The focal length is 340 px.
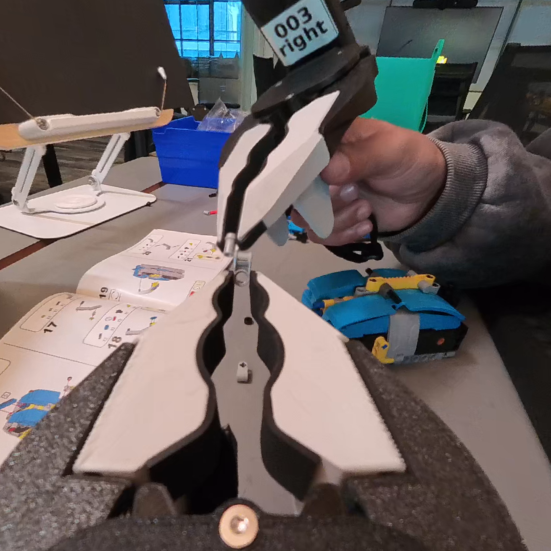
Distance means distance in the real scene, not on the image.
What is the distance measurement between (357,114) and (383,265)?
0.935ft

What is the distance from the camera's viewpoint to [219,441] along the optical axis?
0.235 ft

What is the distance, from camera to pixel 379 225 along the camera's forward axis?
0.282 metres

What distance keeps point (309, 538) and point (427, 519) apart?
0.071ft

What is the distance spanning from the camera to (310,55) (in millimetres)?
239

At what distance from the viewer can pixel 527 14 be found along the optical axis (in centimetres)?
579.8

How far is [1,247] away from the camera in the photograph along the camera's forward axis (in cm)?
39.3

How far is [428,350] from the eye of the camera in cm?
27.5

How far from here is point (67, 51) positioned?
410 mm

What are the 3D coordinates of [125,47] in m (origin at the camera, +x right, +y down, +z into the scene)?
(-0.215, -0.316, 0.492)

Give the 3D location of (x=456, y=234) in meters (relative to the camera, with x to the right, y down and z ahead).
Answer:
(0.145, -0.030, 0.298)

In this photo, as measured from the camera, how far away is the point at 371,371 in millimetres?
85

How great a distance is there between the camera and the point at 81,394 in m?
0.071

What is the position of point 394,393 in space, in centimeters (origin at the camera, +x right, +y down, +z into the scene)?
(2.7, 2.8, 8.0)
